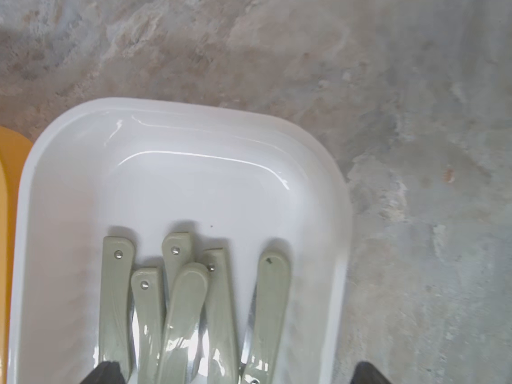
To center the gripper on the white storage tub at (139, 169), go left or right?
Left
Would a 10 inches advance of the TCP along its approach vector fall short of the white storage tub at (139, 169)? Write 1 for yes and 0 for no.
0
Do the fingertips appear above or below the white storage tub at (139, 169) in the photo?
Below
